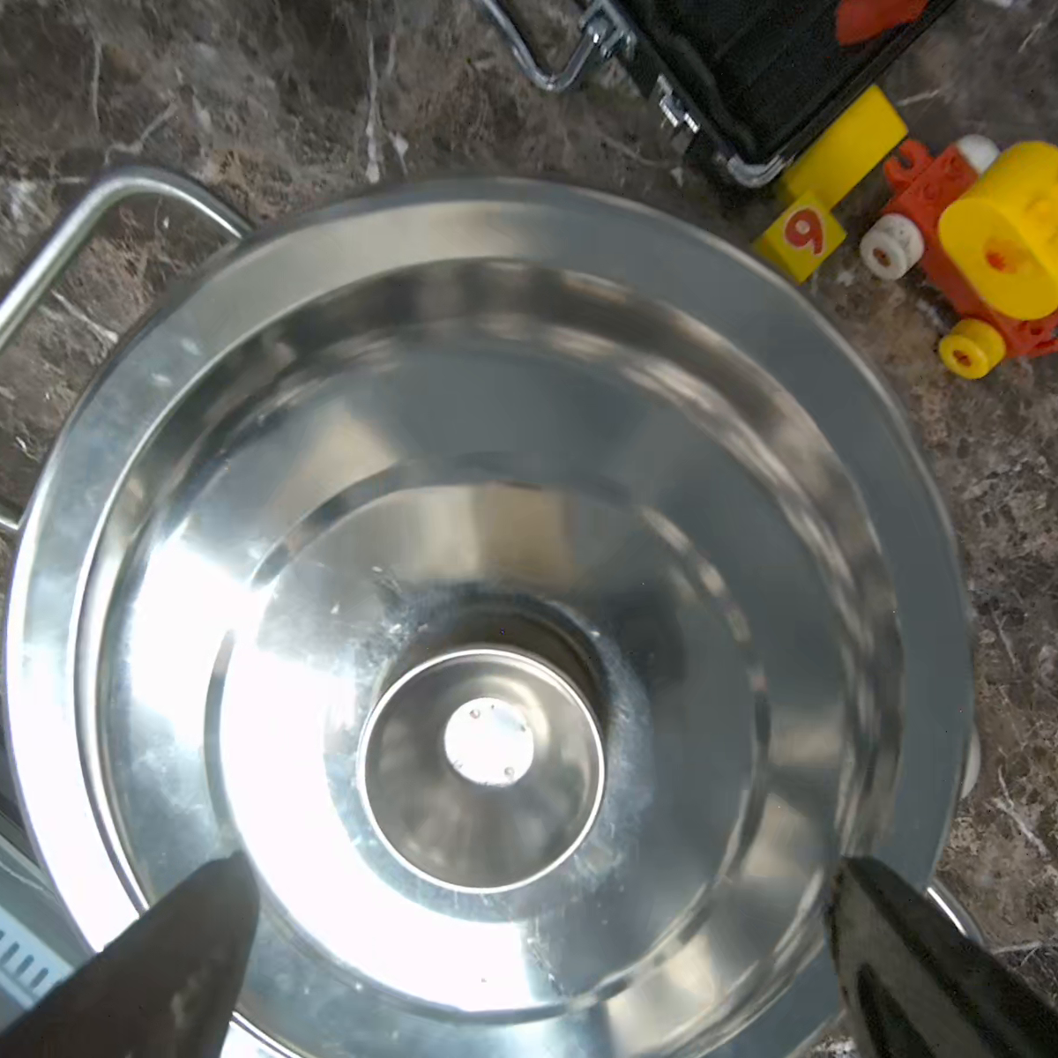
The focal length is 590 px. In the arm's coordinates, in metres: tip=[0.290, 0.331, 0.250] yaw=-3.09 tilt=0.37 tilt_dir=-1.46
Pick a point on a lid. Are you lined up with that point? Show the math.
Lid: pixel (485, 614)
Where the gripper would land: (540, 757)
Offset right in the image ≈ -0.013 m
Offset up in the image ≈ 0.030 m
Image right, in the arm's axes = (cos(yaw), sin(yaw)) = (cos(-3.09), sin(-3.09)) = (-0.999, -0.052)
Image up, in the arm's axes = (-sin(yaw), cos(yaw)) = (0.052, -0.999)
Move = offset right * image right + offset up * image up = -0.013 * (-0.999, -0.052) + 0.030 * (0.052, -0.999) = (0.015, -0.029) m
Goal = tip + move = (0.290, 0.331) + (0.015, -0.029) = (0.305, 0.302) m
Length of the move = sqrt(0.015^2 + (-0.029)^2) = 0.033 m
Lined up (within 0.02 m)? 0.033 >= 0.02, so no
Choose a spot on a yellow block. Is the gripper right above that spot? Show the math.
Yellow block: pixel (1026, 229)
Where the gripper would land: (540, 757)
Offset right in the image ≈ 0.196 m
Offset up in the image ≈ 0.158 m
Image right, in the arm's axes = (cos(yaw), sin(yaw)) = (cos(-3.09), sin(-3.09)) = (-0.999, -0.052)
Image up, in the arm's axes = (-sin(yaw), cos(yaw)) = (0.052, -0.999)
Move = offset right * image right + offset up * image up = 0.196 * (-0.999, -0.052) + 0.158 * (0.052, -0.999) = (-0.188, -0.168) m
Goal = tip + move = (0.290, 0.331) + (-0.188, -0.168) = (0.102, 0.163) m
Length of the move = sqrt((-0.188)^2 + (-0.168)^2) = 0.252 m
Lined up (within 0.02 m)? 0.252 >= 0.02, so no
